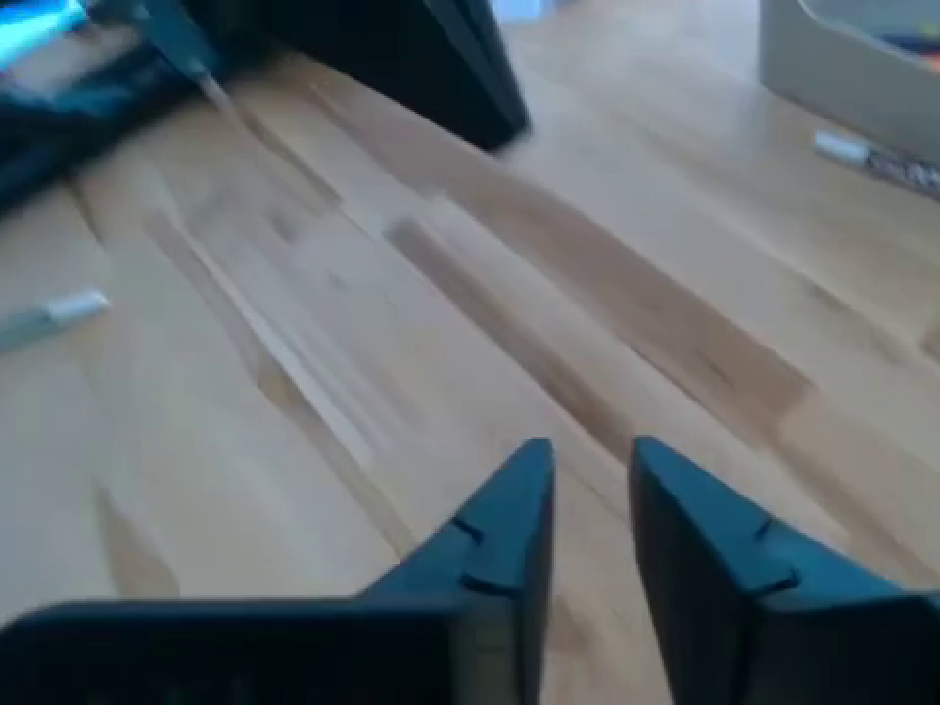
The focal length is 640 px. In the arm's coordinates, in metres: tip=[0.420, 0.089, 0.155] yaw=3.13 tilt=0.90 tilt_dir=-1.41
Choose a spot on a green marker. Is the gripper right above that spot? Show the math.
Green marker: at (6, 331)
Going straight down, the gripper lands at: (654, 604)
Error right in the image ≈ -0.369 m
Error up in the image ≈ 0.161 m
Image right, in the arm's axes = (cos(yaw), sin(yaw)) = (cos(3.13), sin(3.13)) = (-1.000, 0.012)
Image up, in the arm's axes = (-sin(yaw), cos(yaw)) = (-0.012, -1.000)
Move = error right · image right + error up · image up = -0.369 · (-1.000, 0.012) + 0.161 · (-0.012, -1.000) = (0.367, -0.165) m
Target = tip + move = (0.420, 0.089) + (0.367, -0.165) = (0.787, -0.076) m
Length of the move = √(0.367² + (-0.165)²) = 0.402 m
Lined up (within 0.02 m)? 0.402 ≥ 0.02, so no
